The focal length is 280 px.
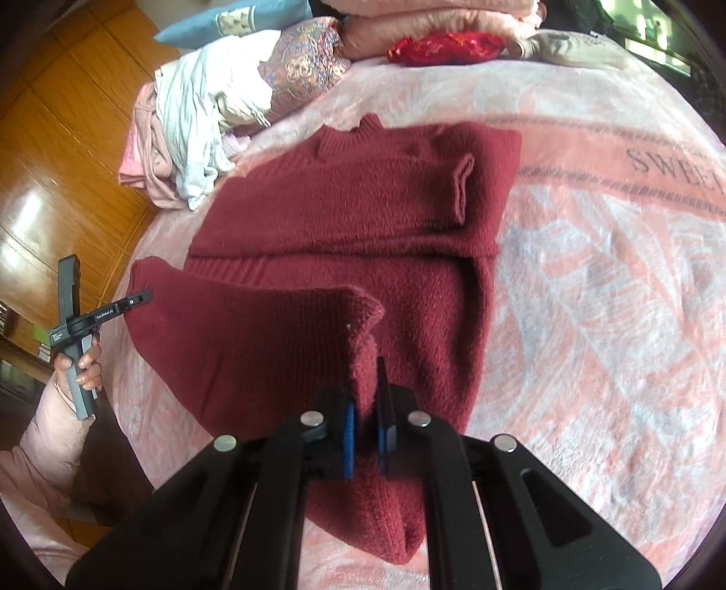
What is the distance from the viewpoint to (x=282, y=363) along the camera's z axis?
145mm

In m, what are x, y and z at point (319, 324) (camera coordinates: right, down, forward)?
(-0.023, 0.014, 0.142)

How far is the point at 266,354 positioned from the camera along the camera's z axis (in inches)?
5.97

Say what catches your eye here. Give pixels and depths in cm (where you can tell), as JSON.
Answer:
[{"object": "red cushion", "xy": [445, 46]}, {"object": "sweater", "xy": [363, 218], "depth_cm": 24.3}]

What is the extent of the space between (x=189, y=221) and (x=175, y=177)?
0.638 feet

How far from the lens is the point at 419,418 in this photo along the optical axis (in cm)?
7.6

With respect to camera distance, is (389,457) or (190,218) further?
(190,218)

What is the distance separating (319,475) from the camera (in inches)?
2.56

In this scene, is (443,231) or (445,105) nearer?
(443,231)

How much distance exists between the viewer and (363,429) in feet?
0.288

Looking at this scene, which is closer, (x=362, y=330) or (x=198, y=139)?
(x=362, y=330)

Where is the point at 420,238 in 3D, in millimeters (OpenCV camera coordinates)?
(44, -46, 209)

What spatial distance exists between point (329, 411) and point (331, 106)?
0.615m

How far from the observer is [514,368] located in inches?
6.10

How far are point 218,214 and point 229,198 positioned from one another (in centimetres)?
3.4

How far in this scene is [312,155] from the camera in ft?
1.228

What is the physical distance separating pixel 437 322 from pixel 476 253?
0.054 metres

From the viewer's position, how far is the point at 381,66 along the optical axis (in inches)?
21.37
